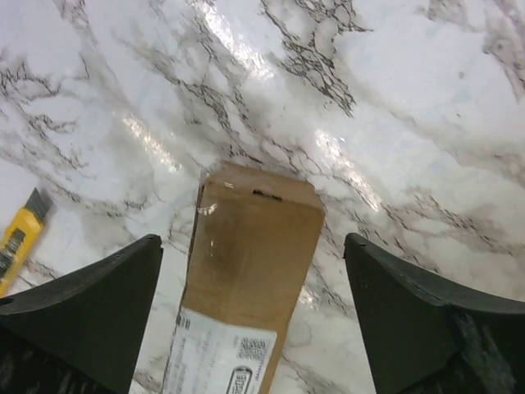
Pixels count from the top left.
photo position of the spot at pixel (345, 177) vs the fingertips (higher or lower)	Higher
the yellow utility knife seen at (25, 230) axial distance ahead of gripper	0.07 m
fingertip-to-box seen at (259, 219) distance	0.03 m
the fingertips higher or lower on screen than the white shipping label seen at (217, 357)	Higher
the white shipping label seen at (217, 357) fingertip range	0.10 m
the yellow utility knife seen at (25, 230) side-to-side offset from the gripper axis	Left: 0.19 m
